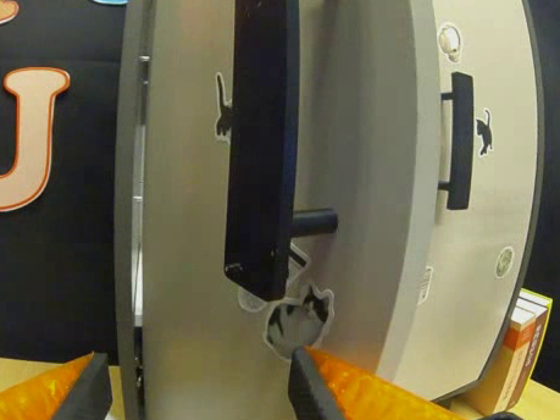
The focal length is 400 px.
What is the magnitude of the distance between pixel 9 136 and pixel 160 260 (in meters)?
0.527

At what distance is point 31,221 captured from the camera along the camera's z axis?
0.625 metres

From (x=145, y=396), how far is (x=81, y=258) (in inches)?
16.97

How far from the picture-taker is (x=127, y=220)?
308 mm

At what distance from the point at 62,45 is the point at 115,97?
158 mm

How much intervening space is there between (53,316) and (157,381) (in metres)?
0.514

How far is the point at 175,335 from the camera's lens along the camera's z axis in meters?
0.277

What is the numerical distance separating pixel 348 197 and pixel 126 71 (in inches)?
9.45

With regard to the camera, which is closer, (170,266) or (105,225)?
(170,266)

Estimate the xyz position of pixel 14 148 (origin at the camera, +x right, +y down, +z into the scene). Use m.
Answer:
(-0.482, -0.123, 0.584)

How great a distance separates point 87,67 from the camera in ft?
1.991

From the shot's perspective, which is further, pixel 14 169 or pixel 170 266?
pixel 14 169

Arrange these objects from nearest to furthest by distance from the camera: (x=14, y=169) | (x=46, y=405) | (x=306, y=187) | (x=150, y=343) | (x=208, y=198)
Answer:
(x=46, y=405) → (x=306, y=187) → (x=208, y=198) → (x=150, y=343) → (x=14, y=169)

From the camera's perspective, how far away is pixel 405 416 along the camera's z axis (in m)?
0.096

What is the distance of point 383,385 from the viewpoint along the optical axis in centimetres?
11.6

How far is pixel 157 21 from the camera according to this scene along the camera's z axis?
277 mm

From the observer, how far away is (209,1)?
0.212 meters

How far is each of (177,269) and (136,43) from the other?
0.211 metres

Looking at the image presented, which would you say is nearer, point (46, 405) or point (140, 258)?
point (46, 405)

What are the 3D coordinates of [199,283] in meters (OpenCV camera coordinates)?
(-0.050, 0.054, 0.241)

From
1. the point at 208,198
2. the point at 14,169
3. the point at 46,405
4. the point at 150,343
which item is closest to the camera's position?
the point at 46,405

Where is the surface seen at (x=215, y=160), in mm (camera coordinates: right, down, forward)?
(-36, -32, 218)

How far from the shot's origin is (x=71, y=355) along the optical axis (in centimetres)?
71.4
